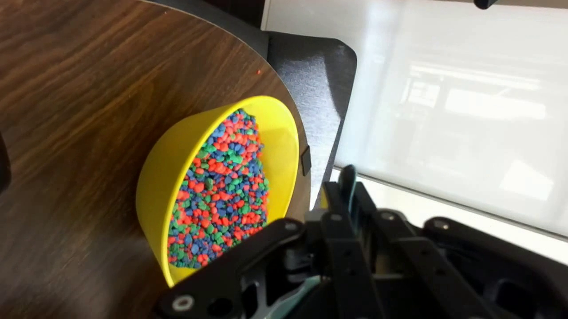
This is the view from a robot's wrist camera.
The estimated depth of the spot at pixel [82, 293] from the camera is 9.0 in.
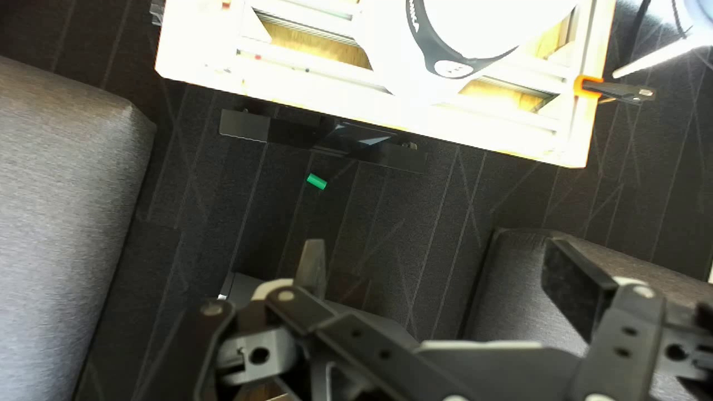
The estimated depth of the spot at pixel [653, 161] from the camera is 65.8 in.
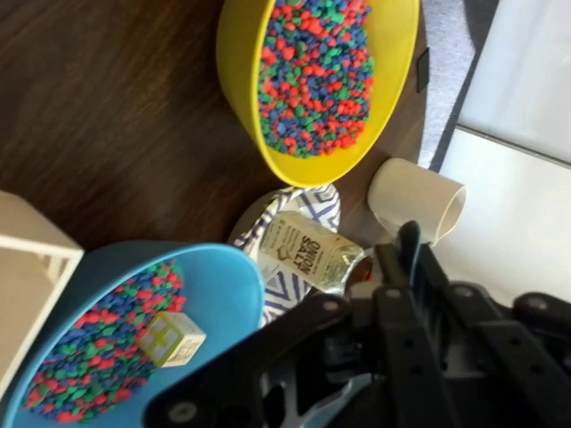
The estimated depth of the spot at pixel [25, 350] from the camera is 8.4 in.
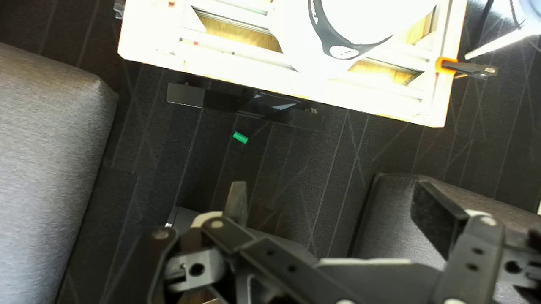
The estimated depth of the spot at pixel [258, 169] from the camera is 53.7 in.
